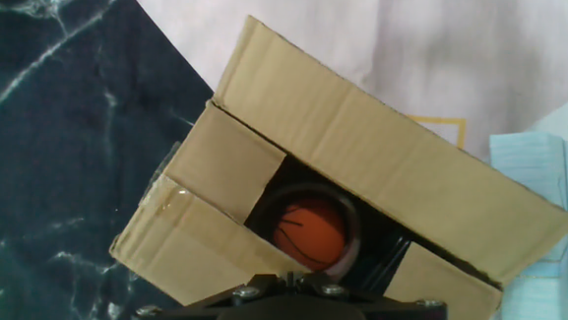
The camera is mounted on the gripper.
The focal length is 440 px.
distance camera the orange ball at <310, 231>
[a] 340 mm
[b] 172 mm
a
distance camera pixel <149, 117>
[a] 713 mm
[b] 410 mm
b
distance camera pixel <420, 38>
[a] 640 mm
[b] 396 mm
b
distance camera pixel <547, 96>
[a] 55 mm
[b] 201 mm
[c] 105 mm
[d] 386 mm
d
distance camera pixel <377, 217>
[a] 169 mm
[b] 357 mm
b
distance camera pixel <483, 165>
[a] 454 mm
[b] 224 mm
b
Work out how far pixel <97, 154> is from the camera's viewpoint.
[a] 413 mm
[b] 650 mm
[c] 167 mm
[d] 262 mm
a
